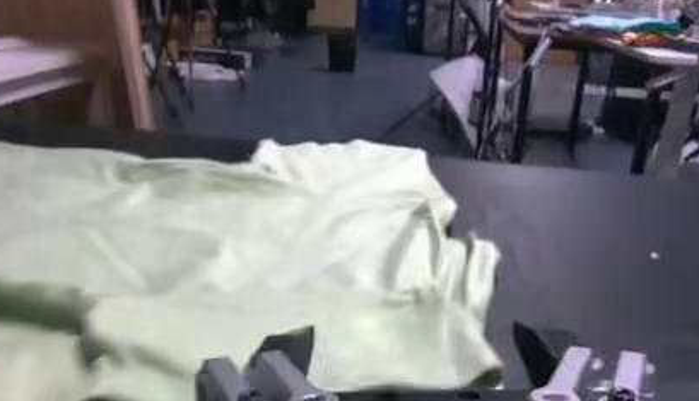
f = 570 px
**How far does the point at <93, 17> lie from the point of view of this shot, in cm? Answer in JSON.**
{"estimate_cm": 147.0}

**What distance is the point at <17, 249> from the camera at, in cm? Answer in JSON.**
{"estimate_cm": 37.4}

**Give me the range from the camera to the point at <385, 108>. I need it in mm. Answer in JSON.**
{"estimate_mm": 3982}

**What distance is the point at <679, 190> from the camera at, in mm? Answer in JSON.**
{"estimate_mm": 506}

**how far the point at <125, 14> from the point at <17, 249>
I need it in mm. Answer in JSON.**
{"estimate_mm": 807}

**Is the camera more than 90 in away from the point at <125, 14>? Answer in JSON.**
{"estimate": false}

